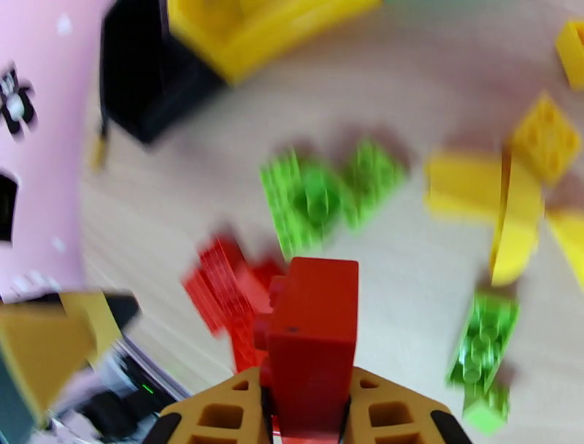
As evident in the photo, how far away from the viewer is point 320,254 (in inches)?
8.64

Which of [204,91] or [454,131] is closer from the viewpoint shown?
[454,131]

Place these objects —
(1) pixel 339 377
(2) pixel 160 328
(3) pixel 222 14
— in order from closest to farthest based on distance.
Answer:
(1) pixel 339 377 → (3) pixel 222 14 → (2) pixel 160 328

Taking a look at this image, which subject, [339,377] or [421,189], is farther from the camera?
[421,189]

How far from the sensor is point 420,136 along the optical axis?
0.17 m

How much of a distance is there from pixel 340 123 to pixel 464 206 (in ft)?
0.33

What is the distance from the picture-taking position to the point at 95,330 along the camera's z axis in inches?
6.14

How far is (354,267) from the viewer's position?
8.4 cm

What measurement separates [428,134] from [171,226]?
0.26 m

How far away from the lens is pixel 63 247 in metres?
0.49

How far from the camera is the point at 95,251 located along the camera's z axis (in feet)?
1.44

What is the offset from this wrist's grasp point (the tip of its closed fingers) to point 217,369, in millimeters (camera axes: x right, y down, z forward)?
(-98, 108, 220)

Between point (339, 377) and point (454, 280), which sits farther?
point (454, 280)

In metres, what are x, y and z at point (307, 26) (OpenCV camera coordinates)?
(0.003, -0.125, 0.157)

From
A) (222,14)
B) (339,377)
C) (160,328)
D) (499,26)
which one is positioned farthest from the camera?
(160,328)

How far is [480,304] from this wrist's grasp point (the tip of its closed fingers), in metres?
0.12

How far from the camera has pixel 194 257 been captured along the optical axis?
291 mm

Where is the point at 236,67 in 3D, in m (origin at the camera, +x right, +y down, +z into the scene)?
(-0.045, -0.111, 0.184)

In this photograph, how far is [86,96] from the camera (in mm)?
402

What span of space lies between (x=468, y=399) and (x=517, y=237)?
0.400 feet

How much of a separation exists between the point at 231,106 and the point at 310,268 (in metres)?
0.20

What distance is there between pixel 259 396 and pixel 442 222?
148 mm

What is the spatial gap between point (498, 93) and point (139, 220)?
0.38 m

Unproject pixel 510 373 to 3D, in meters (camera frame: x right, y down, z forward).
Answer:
(0.147, 0.101, 0.158)

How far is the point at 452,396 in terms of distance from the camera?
0.18 meters

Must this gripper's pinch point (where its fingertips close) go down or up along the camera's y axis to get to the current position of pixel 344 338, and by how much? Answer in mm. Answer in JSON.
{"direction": "up", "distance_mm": 27}

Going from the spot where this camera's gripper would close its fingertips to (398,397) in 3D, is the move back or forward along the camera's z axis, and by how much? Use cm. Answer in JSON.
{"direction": "back", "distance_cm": 2.2}
